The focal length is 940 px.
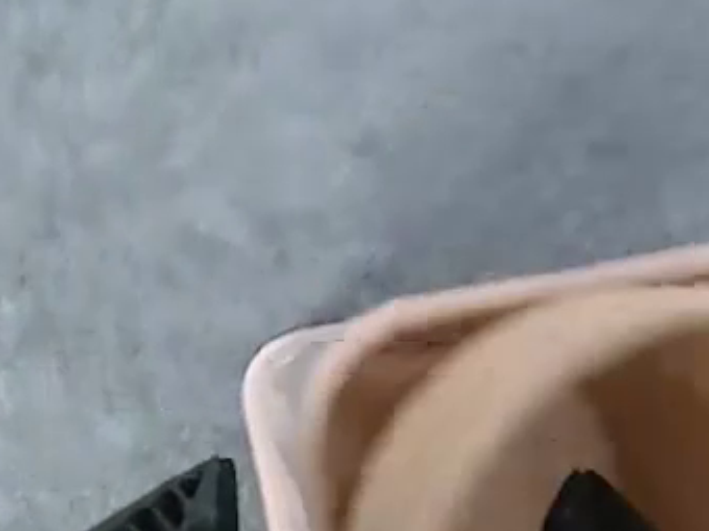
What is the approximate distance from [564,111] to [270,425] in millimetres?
129

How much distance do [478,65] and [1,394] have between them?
16.8 centimetres

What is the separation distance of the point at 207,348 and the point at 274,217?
43 mm

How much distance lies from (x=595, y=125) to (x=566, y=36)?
0.093ft

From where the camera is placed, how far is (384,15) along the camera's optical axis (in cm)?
28.5

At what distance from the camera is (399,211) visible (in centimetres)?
27.9

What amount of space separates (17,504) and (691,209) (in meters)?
0.216

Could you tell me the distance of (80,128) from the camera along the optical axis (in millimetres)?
268

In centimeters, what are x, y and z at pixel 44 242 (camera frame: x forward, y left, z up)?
(26.2, 8.7, 0.6)

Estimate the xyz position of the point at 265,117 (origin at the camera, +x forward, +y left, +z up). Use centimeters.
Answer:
(27.6, 2.6, 4.3)

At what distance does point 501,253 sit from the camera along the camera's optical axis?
0.927ft

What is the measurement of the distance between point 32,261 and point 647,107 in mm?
188

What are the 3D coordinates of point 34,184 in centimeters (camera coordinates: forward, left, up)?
(26.4, 9.0, 2.3)

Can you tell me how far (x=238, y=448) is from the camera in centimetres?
26.5

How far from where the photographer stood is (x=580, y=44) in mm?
293

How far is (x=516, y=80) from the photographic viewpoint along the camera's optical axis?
28.9 cm

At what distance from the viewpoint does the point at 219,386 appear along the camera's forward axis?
26.6 cm

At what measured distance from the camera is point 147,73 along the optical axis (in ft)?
0.893
